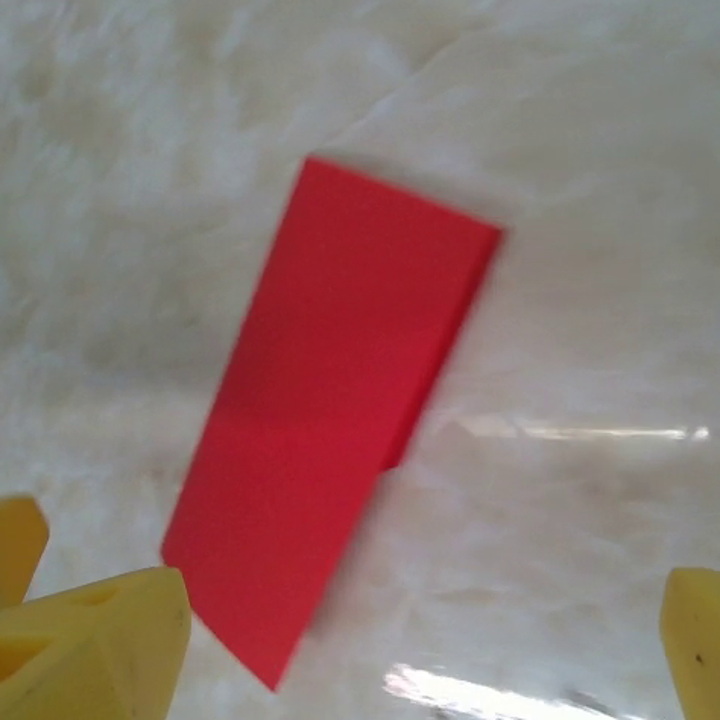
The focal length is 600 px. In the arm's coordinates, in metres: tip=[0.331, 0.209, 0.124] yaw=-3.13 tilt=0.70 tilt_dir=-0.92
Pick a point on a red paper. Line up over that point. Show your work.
Red paper: at (372, 274)
Spot straight below the gripper: (580, 508)
Error right in the picture ≈ -0.076 m
Error up in the picture ≈ 0.086 m
Picture right, in the arm's axes = (cos(yaw), sin(yaw)) = (cos(-3.13), sin(-3.13)) = (-1.000, -0.012)
Picture up, in the arm's axes = (-sin(yaw), cos(yaw)) = (0.012, -1.000)
Move = error right × picture right + error up × picture up = -0.076 × (-1.000, -0.012) + 0.086 × (0.012, -1.000) = (0.077, -0.085) m
New position = tip + move = (0.331, 0.209) + (0.077, -0.085) = (0.408, 0.124) m
Length of the move = √(0.077² + (-0.085)²) = 0.115 m
Lined up already (within 0.02 m)? 0.115 ≥ 0.02, so no
